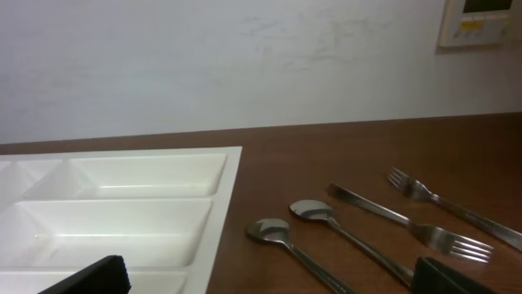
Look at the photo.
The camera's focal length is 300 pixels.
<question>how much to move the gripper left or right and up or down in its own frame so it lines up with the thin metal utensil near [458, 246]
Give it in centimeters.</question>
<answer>right by 20.1 and down by 14.0</answer>
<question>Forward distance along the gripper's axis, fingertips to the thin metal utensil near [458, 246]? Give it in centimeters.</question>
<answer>17.7</answer>
